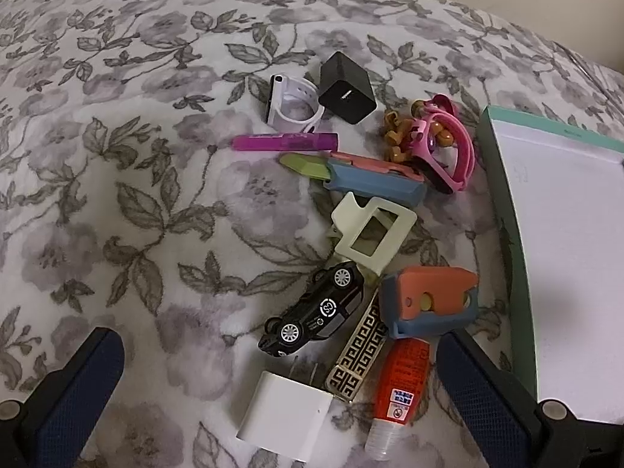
Operator: Pretend the robot grabs the tube located at (408, 359) and brings it to the white charger block located at (284, 419). Does the gripper carry it left or right in the frame?
A) right
B) left
Robot: B)
Operator: In this gripper camera view, is the black toy car located at (334, 291) too wide to fit between fingers that open to 0.04 meters?
A) No
B) Yes
Robot: A)
Operator: Which is true of the small black box located at (344, 81) compared with the white charger block located at (284, 419): it is farther from the camera, or it is closer to the camera?
A) closer
B) farther
Robot: B)
Operator: The black toy car located at (334, 291) is the goal: which vertical direction on screen gets the white charger block located at (284, 419) there?
A) down
B) up
Robot: B)
